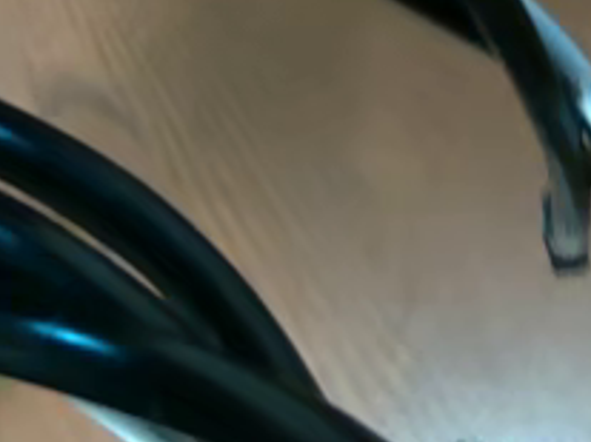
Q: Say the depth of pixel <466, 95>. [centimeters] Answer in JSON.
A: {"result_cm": 34.8}
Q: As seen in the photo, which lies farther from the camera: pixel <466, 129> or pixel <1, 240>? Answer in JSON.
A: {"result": "pixel <466, 129>"}
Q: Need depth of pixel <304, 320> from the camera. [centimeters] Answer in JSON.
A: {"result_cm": 37.3}
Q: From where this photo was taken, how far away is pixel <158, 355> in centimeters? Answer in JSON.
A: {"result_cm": 8.4}
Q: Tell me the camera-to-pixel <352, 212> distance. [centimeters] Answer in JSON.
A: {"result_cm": 36.9}
